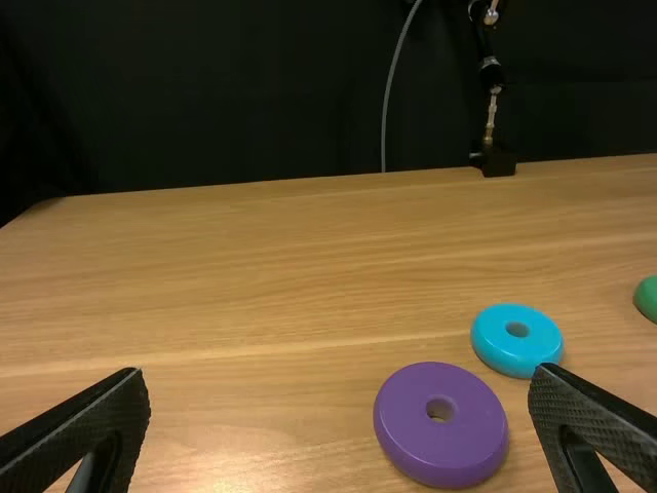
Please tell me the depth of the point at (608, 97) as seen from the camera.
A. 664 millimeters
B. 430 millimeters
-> A.
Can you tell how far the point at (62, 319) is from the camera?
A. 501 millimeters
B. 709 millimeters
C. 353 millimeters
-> C.
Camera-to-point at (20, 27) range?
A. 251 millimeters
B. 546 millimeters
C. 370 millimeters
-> B.
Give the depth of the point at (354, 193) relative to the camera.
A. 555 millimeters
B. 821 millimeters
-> A.
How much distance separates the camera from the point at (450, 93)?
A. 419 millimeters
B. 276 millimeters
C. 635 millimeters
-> C.
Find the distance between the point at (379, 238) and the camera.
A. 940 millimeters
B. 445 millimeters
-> B.
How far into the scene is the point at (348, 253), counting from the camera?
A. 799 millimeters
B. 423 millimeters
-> B.
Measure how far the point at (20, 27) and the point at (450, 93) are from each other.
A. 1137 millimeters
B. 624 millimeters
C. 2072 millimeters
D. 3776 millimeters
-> B.
